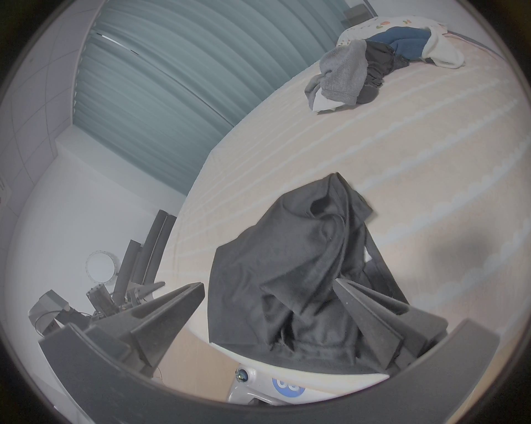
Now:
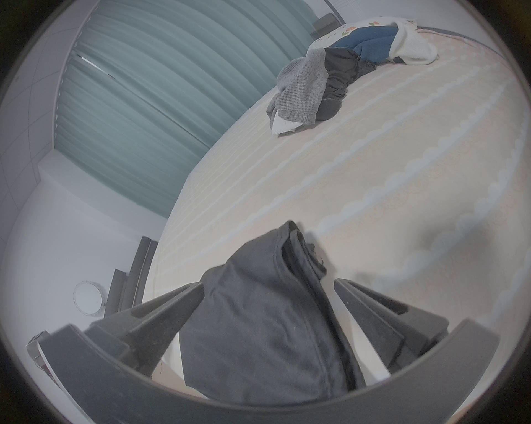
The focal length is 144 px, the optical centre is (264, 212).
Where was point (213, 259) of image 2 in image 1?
[253, 217]
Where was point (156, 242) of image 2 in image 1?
[173, 216]
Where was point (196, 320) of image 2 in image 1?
[236, 271]
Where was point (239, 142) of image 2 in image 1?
[272, 118]
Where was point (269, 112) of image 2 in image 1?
[307, 91]
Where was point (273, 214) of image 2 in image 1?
[320, 175]
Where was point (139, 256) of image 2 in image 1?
[155, 229]
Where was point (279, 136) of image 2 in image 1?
[318, 113]
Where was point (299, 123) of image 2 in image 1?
[342, 103]
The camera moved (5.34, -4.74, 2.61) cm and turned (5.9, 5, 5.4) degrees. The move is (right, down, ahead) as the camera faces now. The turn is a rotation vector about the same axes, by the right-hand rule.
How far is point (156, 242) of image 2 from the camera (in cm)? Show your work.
In image 1: (173, 216)
Lens distortion: too large to triangulate
Depth by eye ≈ 197.5 cm
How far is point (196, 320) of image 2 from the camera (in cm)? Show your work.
In image 1: (236, 271)
Lens distortion: too large to triangulate
Depth by eye ≈ 17.9 cm
